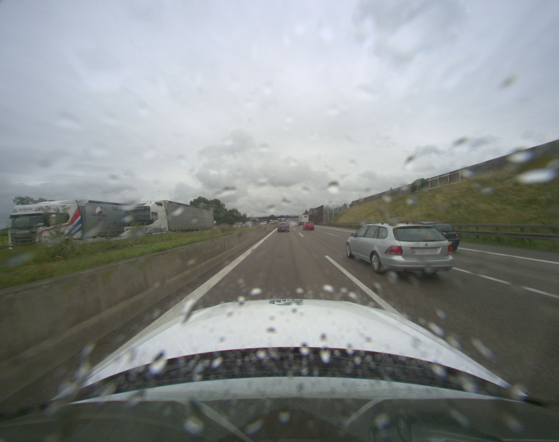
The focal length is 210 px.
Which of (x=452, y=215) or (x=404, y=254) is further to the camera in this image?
(x=452, y=215)

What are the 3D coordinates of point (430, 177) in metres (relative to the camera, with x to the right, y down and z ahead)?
(25.15, -7.12, 35.75)

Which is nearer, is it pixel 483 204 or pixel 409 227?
pixel 409 227

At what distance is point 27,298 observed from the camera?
2.15m

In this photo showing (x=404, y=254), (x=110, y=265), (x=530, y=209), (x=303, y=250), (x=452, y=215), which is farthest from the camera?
(x=452, y=215)

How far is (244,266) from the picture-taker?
23.7 feet

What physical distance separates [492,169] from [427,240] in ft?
102

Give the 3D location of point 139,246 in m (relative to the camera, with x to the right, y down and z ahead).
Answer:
(-3.82, 0.70, 5.56)

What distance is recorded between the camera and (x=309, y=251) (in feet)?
34.4

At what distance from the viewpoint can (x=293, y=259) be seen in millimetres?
8183

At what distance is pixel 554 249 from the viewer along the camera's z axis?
31.4 ft

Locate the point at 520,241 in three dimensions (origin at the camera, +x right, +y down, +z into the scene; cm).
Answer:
(1260, 115, 1113)

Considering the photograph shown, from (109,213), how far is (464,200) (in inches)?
1412

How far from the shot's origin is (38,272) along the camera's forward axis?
2942mm

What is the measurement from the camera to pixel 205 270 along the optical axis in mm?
6499

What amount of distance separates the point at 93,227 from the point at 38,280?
1994 centimetres

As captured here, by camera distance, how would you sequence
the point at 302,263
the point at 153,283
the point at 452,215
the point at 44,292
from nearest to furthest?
1. the point at 44,292
2. the point at 153,283
3. the point at 302,263
4. the point at 452,215

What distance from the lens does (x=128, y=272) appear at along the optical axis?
11.6 ft

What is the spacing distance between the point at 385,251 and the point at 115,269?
18.8ft

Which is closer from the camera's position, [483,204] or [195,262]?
[195,262]

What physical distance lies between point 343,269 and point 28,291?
20.7 feet

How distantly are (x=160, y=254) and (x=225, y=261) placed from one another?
3765mm

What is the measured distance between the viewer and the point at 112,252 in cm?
466
